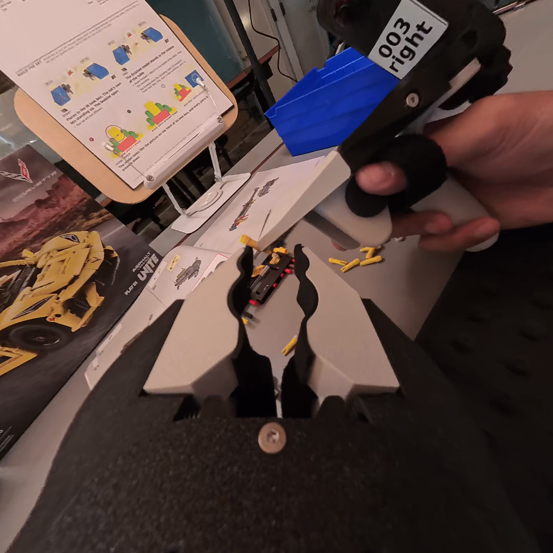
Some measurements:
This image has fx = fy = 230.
Q1. Tell me how far into the scene pixel column 259, row 17 sits, measured from the camera. Measure in m.
A1. Pixel column 259, row 17 sits about 3.787 meters away.

Q2. Please tell me the depth of pixel column 126, row 338 as seen from the camera. Measure in m.
A2. Approximately 0.371 meters.

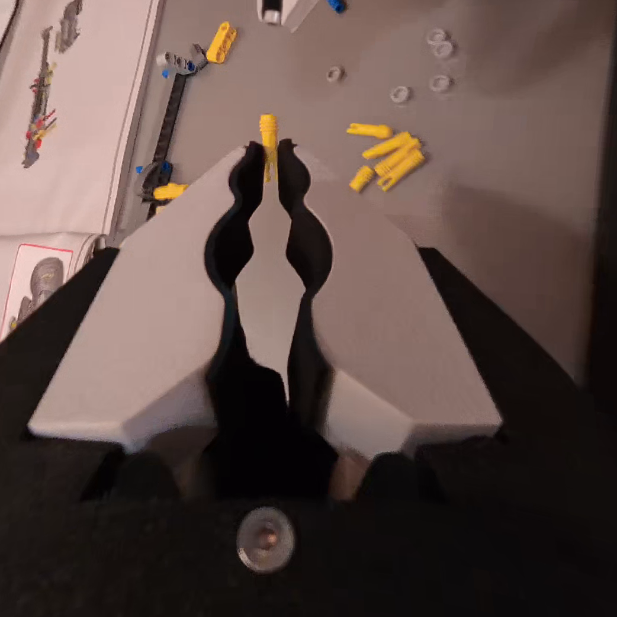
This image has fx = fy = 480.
Q3. Tell me how far into the scene pixel column 346, row 232 sits, measured from the camera. Measure in m.
A3. Pixel column 346, row 232 sits about 0.100 meters away.

Q4. Please tell me the depth of pixel column 574, row 442 as seen from the camera. Measure in m.
A4. Approximately 0.071 meters.

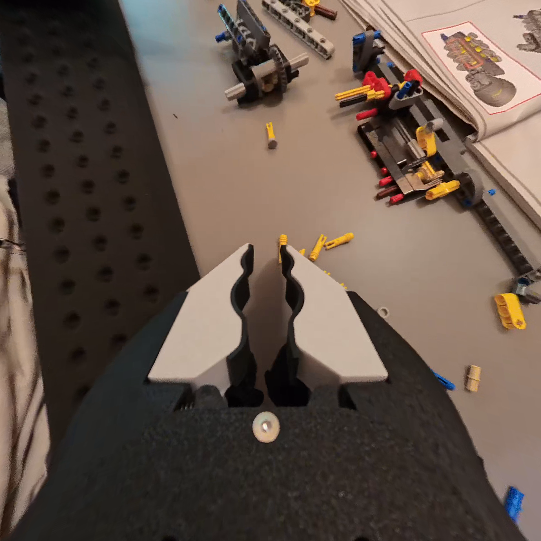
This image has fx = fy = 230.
Q5. Tell me how far into the scene pixel column 135, row 288 sits, measured from the camera. Measure in m.
A5. Pixel column 135, row 288 sits about 0.139 meters away.

Q6. Please tell me the depth of pixel column 25, row 111 as seen from the camera. Measure in m.
A6. Approximately 0.167 meters.

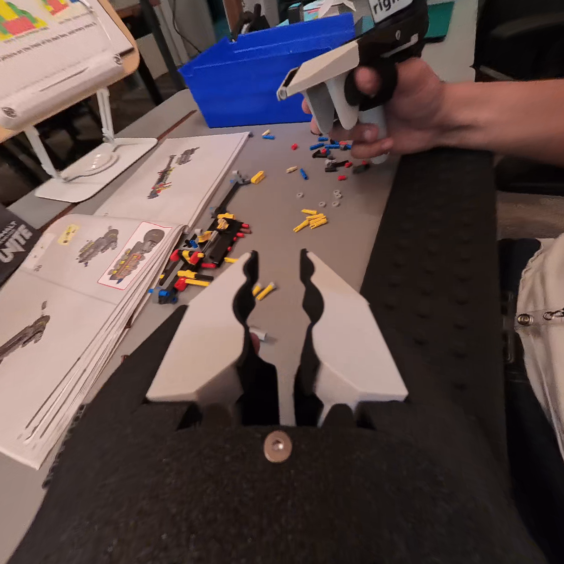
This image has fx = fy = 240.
Q7. Tell me how far into the scene pixel column 45, row 337 sits, measured from the camera. Measure in m.
A7. Pixel column 45, row 337 sits about 0.252 meters away.

Q8. Please tell me the depth of pixel column 260, row 245 as seen from the camera. Measure in m.
A8. Approximately 0.280 meters.

